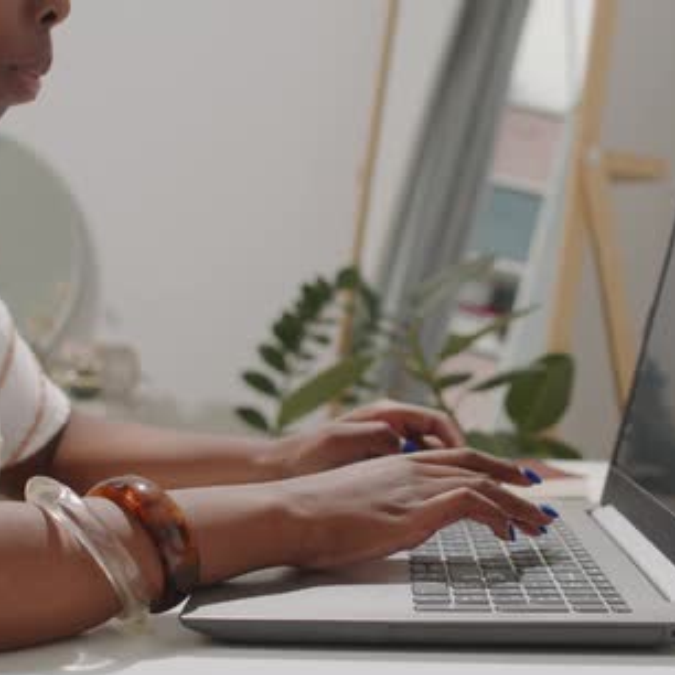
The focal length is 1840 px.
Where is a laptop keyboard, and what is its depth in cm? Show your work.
Pixel: (508, 574)
Opposite edges: (411, 568), (620, 594)
Size in the image = sqrt((620 - 411)**2 + (594 - 568)**2) = 211 px
Real size ~ 10.4 cm
Depth = focal length * real size / size in the image = 1840 * 10.4 / 211 = 90.7 cm
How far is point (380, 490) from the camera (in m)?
0.927
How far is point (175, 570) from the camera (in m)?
0.853
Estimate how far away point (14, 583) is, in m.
0.813
